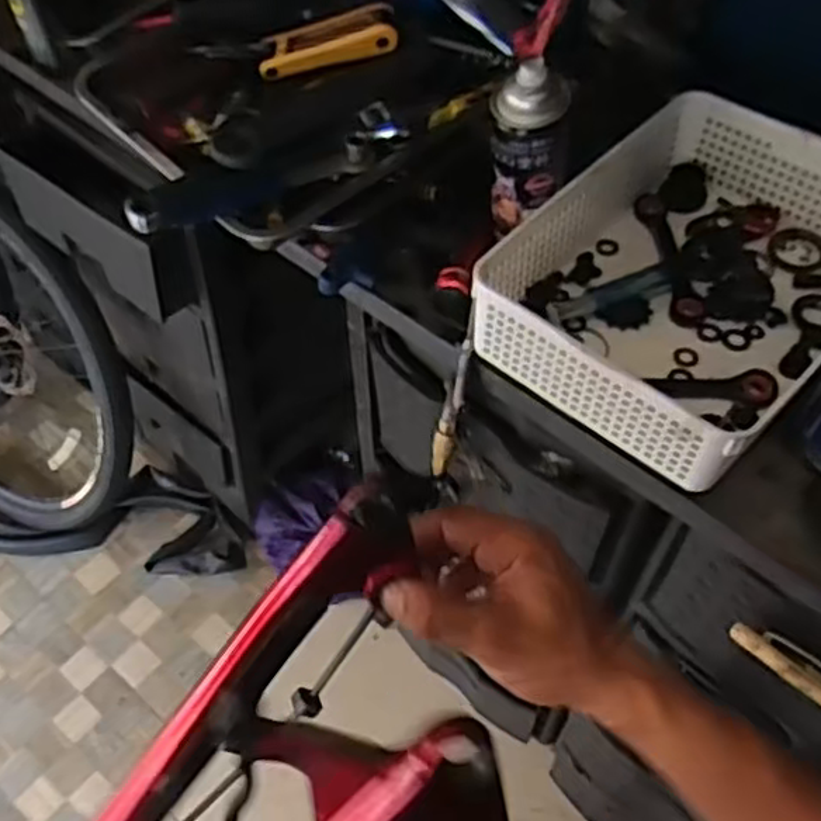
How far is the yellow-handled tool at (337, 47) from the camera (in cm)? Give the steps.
Opposite edges: (257, 66), (397, 28)
True span across the line of sight ≈ 13.6 cm
Span in pixels = √((397 - 257)² + (66 - 28)²) = 145 px
Focal length ≈ 890 px
Distance from the camera = focal length · true span / span in pixels = 890 · 13.6 / 145 = 83.5 cm
